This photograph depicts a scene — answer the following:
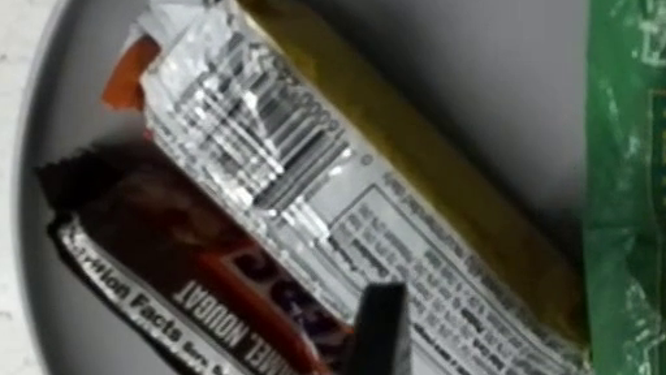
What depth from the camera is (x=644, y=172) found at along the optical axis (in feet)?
0.491

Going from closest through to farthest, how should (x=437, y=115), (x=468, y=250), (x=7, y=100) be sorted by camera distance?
1. (x=468, y=250)
2. (x=437, y=115)
3. (x=7, y=100)

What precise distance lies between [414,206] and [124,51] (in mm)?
75

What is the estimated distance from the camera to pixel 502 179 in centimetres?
19.8

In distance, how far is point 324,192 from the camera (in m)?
0.183

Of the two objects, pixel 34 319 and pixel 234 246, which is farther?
pixel 34 319

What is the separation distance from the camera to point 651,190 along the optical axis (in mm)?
150

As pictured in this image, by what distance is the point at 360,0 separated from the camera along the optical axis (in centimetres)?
19.5

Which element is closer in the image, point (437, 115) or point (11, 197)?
point (437, 115)

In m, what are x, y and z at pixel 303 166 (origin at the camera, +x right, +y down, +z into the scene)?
(-0.005, -0.004, 0.183)

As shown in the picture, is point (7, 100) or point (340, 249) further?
point (7, 100)

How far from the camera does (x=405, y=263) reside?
0.181 metres

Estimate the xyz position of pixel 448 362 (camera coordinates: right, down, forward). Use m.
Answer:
(0.023, 0.035, 0.187)

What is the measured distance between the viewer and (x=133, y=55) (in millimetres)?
203

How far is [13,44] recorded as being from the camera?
0.234m

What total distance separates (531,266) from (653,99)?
50 mm

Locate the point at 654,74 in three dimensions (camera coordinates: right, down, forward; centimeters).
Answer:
(5.0, -1.8, 14.4)

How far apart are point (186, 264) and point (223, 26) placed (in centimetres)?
5.1

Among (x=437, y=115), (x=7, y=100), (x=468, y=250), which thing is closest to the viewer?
(x=468, y=250)

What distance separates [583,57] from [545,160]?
23 mm

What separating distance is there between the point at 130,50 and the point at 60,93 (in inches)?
1.26

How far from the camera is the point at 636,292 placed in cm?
15.6
